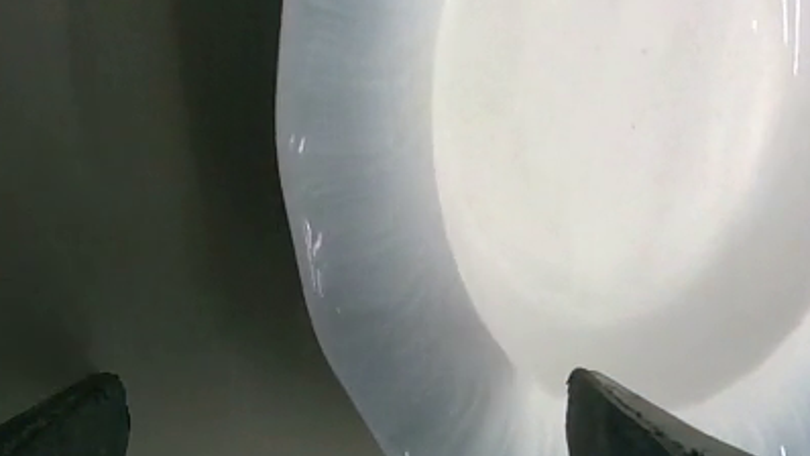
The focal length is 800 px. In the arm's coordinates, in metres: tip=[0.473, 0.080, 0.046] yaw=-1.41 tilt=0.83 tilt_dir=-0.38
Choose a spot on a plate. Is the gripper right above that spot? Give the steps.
Plate: pixel (627, 96)
Where the gripper would land: (343, 392)
Error right in the image ~ 0.077 m
Error up in the image ~ 0.056 m
Image right, in the arm's axes = (cos(yaw), sin(yaw)) = (cos(-1.41), sin(-1.41)) = (0.160, -0.987)
Image up, in the arm's axes = (-sin(yaw), cos(yaw)) = (0.987, 0.160)
Move = error right * image right + error up * image up = 0.077 * (0.160, -0.987) + 0.056 * (0.987, 0.160) = (0.068, -0.067) m
New position = tip + move = (0.473, 0.080) + (0.068, -0.067) = (0.541, 0.013) m
Length of the move = sqrt(0.068**2 + (-0.067)**2) = 0.095 m
Lined up (within 0.02 m)? 0.095 >= 0.02, so no
